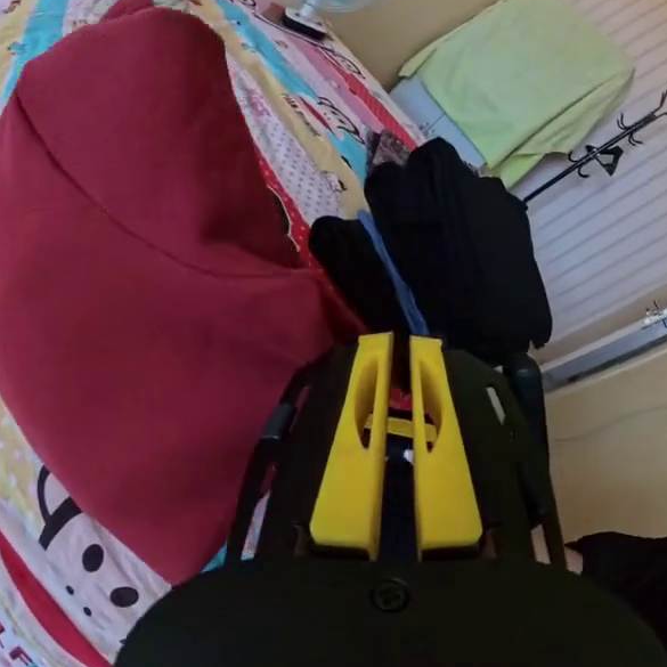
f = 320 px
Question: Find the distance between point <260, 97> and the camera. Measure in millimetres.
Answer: 614 mm.

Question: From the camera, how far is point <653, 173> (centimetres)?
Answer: 123.4 cm.

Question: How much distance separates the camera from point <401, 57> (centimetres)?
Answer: 162.1 cm.

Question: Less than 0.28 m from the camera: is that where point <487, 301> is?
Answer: Nope.

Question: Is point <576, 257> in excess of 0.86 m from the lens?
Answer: Yep.

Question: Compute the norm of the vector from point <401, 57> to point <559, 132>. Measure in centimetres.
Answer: 112.3 cm.

